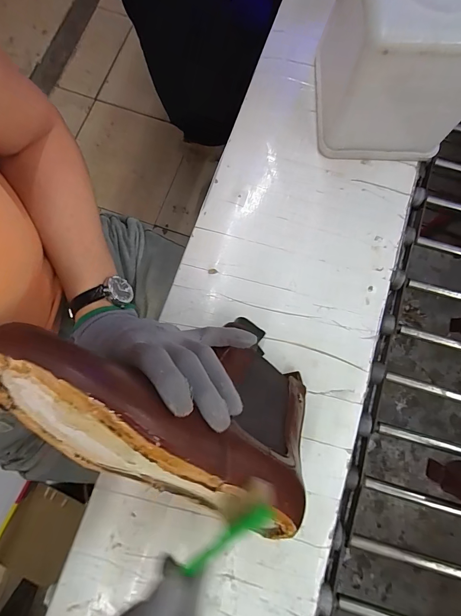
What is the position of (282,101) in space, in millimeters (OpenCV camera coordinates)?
(69, -271, 403)

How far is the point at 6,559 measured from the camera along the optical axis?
2.854 ft

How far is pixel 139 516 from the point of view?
1.190 ft

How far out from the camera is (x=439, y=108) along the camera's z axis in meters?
0.296

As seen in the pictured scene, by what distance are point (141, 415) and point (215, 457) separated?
0.187ft

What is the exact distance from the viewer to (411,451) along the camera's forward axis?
54.3 centimetres

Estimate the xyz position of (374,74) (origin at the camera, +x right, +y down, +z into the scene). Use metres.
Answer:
(0.131, -0.212, 0.272)

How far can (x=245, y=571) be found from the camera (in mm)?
354

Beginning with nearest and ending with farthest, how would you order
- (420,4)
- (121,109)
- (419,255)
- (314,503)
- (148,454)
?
1. (148,454)
2. (420,4)
3. (314,503)
4. (419,255)
5. (121,109)

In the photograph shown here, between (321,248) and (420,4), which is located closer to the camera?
(420,4)

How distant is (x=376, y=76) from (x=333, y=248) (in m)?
0.174

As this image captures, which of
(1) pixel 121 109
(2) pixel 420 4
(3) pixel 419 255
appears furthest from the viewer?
(1) pixel 121 109

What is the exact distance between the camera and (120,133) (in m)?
1.278

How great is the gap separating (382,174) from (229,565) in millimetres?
442

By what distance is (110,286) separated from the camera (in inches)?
12.32

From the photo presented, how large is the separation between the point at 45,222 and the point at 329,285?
11.28 inches

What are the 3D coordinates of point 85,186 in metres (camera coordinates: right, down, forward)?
(-0.136, -0.117, 0.315)

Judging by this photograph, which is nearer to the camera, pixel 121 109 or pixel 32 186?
pixel 32 186

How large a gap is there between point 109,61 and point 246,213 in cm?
133.4

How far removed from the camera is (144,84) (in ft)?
3.992

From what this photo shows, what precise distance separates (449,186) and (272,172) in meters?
0.276

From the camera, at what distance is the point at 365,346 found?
0.366m

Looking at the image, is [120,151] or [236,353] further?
[120,151]
